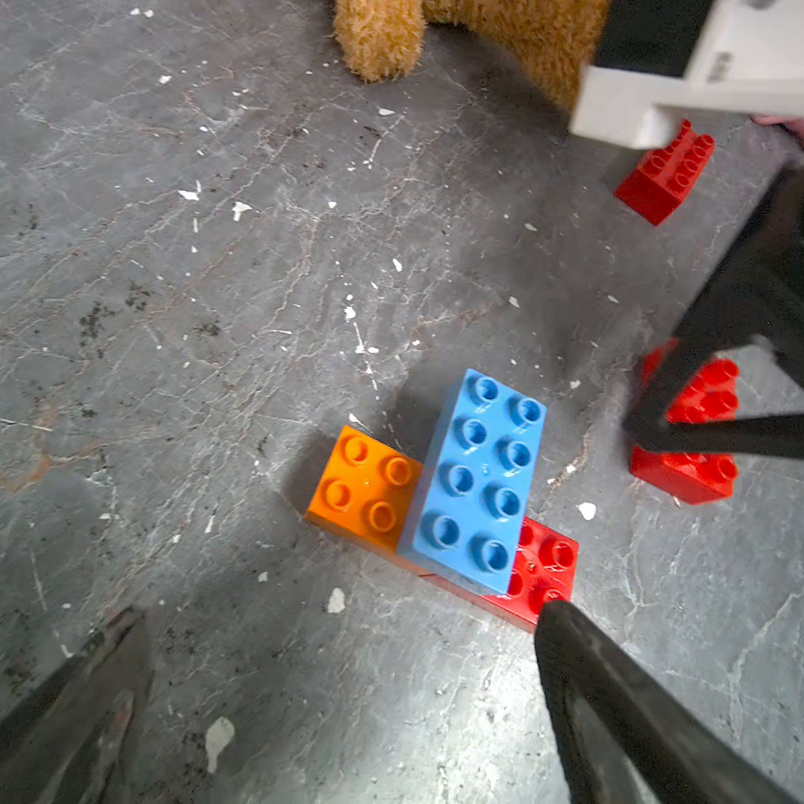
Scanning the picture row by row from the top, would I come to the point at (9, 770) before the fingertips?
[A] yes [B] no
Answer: [B] no
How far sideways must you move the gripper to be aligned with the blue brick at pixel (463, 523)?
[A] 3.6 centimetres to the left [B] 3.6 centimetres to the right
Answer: [B] 3.6 centimetres to the right
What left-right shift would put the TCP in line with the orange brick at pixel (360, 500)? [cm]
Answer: 0.4 centimetres to the right
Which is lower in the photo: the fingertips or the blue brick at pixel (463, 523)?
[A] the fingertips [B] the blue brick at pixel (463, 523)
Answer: [A] the fingertips
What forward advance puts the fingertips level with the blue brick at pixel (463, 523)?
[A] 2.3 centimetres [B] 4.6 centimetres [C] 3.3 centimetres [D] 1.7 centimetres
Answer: [B] 4.6 centimetres
